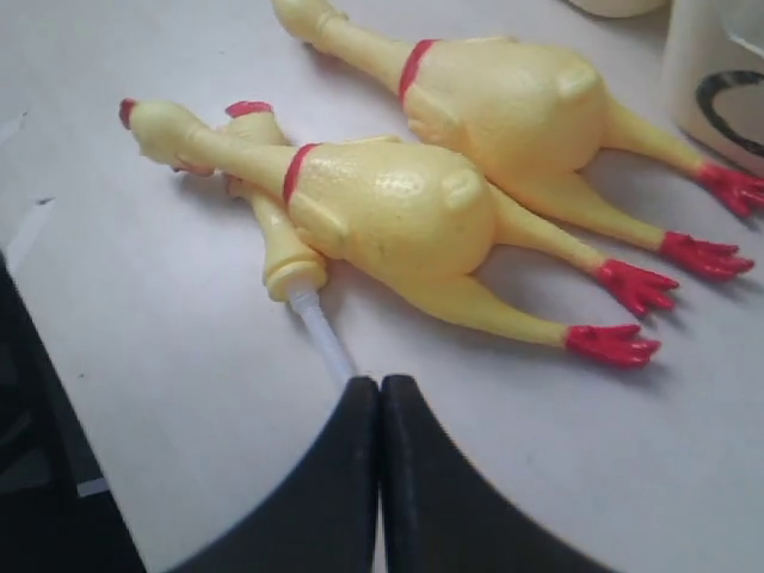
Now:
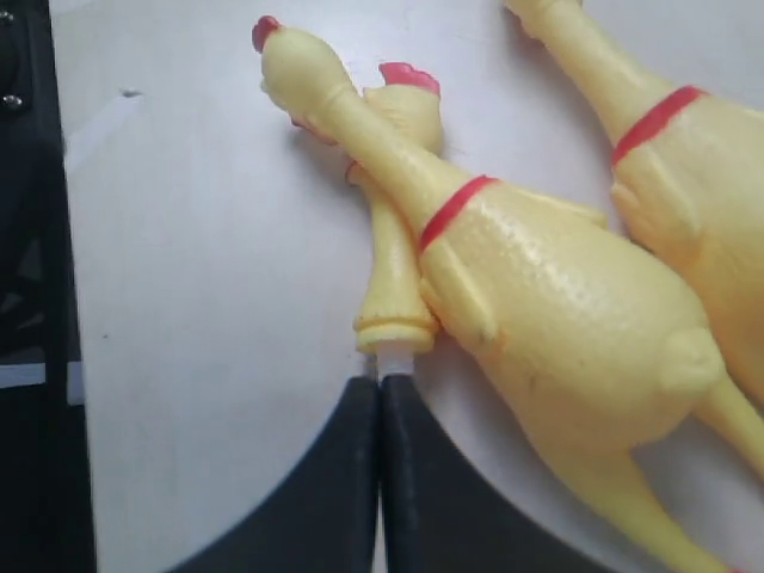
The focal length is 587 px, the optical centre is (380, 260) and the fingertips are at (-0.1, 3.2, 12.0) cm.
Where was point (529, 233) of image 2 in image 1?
[345, 161]
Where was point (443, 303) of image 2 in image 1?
[312, 233]
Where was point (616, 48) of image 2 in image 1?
[374, 34]
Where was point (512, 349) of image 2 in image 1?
[362, 235]
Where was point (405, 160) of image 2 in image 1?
[253, 153]
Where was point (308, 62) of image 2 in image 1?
[163, 117]
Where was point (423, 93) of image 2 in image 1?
[259, 114]
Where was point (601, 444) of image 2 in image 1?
[440, 271]
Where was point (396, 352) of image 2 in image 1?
[299, 287]
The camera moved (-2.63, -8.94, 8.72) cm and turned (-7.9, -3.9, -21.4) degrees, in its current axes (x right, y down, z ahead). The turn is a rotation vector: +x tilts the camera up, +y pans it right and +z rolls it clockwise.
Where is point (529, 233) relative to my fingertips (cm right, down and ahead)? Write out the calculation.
In image 1: (345, 161)
Lens distortion: small
Corrected for the turn = (345, 161) rotated by (7.9, 3.9, 21.4) degrees = (439, 78)
Disparity in y = 78 - 233 = -155 px
Pixels from centre = 78 - 260 = -182 px
Depth = (focal length × move down - pixels from centre × move ahead) / disparity = (587 × (-8.94) - (-182) × 8.72) / (-155) = (-5247.78 - (-1587.04)) / (-155) = -3660.74 / (-155) = 23.6 cm
Right of the camera = (x - centre x) × depth / focal length = (529 - 380) × 23.6 / 587 = 6.0 cm
Down from the camera = (y - centre y) × depth / focal length = (233 - 260) × 23.6 / 587 = -1.1 cm
Offset = (right, down, depth) - fingertips = (6.0, -1.1, 23.6) - (-0.1, 3.2, 12.0) = (6.1, -4.3, 11.6) cm
Would closing now pinch that exact spot? no
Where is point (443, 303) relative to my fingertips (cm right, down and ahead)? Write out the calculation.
In image 1: (312, 233)
Lens distortion: small
Corrected for the turn = (312, 233) rotated by (7.9, 3.9, 21.4) degrees = (380, 137)
Disparity in y = 137 - 303 = -166 px
Pixels from centre = 137 - 260 = -123 px
Depth = (focal length × move down - pixels from centre × move ahead) / disparity = (587 × (-8.94) - (-123) × 8.72) / (-166) = (-5247.78 - (-1072.56)) / (-166) = -4175.22 / (-166) = 25.2 cm
Right of the camera = (x - centre x) × depth / focal length = (443 - 380) × 25.2 / 587 = 2.7 cm
Down from the camera = (y - centre y) × depth / focal length = (303 - 260) × 25.2 / 587 = 1.8 cm
Offset = (right, down, depth) - fingertips = (2.7, 1.8, 25.2) - (-0.1, 3.2, 12.0) = (2.8, -1.4, 13.2) cm
Would closing now pinch that exact spot? no
